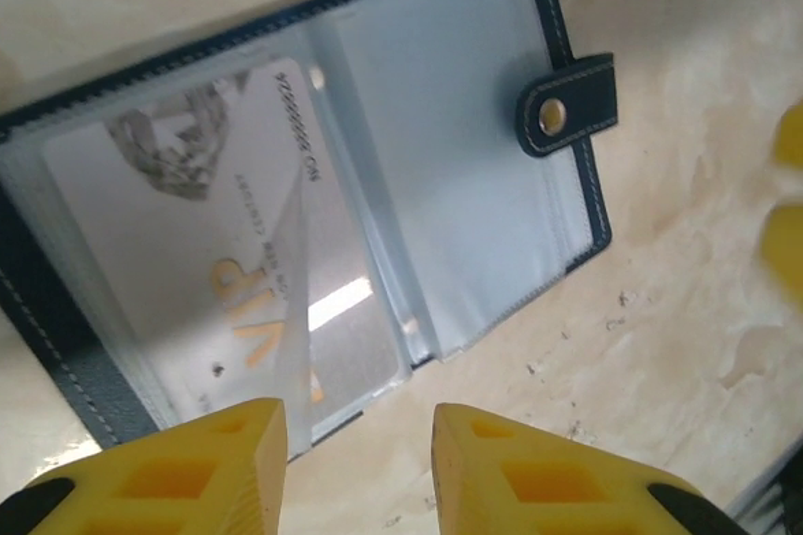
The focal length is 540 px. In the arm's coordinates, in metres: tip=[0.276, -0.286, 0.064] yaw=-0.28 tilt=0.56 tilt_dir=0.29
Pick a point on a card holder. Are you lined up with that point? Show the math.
Card holder: at (417, 110)
Where the gripper would land: (283, 350)
Gap right in the picture: about 0.040 m
Gap up in the picture: about 0.057 m
Picture right, in the arm's axes = (cos(yaw), sin(yaw)) = (cos(-0.28), sin(-0.28)) = (0.961, -0.276)
Picture up, in the arm's axes = (-sin(yaw), cos(yaw)) = (0.276, 0.961)
Move = gap right * picture right + gap up * picture up = 0.040 * (0.961, -0.276) + 0.057 * (0.276, 0.961) = (0.054, 0.044) m
Goal = tip + move = (0.276, -0.286) + (0.054, 0.044) = (0.330, -0.242) m
Distance to move = sqrt(0.054^2 + 0.044^2) = 0.070 m
Lined up (within 0.02 m)? 0.070 >= 0.02, so no
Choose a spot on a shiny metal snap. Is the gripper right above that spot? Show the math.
Shiny metal snap: at (551, 112)
Where the gripper would land: (283, 350)
Gap right in the picture: about 0.072 m
Gap up in the picture: about 0.056 m
Picture right, in the arm's axes = (cos(yaw), sin(yaw)) = (cos(-0.28), sin(-0.28)) = (0.961, -0.276)
Picture up, in the arm's axes = (-sin(yaw), cos(yaw)) = (0.276, 0.961)
Move = gap right * picture right + gap up * picture up = 0.072 * (0.961, -0.276) + 0.056 * (0.276, 0.961) = (0.085, 0.034) m
Goal = tip + move = (0.276, -0.286) + (0.085, 0.034) = (0.361, -0.252) m
Distance to move = sqrt(0.085^2 + 0.034^2) = 0.092 m
Lined up (within 0.02 m)? 0.092 >= 0.02, so no
